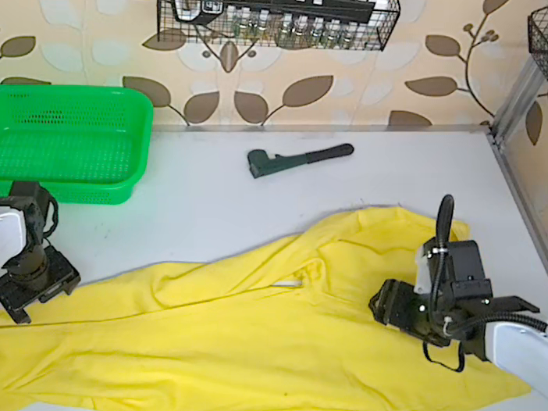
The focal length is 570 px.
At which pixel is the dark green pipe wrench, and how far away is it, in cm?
(260, 163), 115.6 cm
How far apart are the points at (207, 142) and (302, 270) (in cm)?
38.5
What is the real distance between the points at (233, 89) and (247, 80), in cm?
4.2
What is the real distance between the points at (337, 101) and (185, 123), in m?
0.328
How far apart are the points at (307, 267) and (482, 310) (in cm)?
36.2
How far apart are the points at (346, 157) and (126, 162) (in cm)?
45.1
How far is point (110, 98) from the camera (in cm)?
118.0
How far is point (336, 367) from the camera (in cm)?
90.3
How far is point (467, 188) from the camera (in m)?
1.129
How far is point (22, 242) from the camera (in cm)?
69.5
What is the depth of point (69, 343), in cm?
91.7
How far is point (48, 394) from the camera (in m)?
0.875
